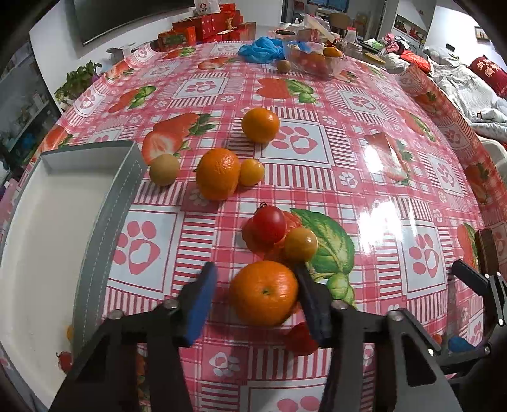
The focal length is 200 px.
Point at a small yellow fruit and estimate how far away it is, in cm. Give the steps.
Position in the image: (250, 172)
Edge pixels: (250, 187), (254, 159)
Size in the image = √((254 − 250)² + (187 − 159)²) = 28 px
Physical size ≈ 2.2 cm
Depth = focal length × physical size ÷ size in the image = 200 × 2.2 ÷ 28 = 15.7 cm
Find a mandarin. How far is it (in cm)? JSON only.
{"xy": [263, 292], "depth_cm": 9.3}
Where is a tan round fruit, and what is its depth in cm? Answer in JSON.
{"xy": [164, 169], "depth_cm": 14.0}
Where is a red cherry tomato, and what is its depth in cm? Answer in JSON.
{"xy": [268, 224], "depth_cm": 12.4}
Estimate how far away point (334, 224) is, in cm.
14.4
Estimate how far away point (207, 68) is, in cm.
27.9
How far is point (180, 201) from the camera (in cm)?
15.0
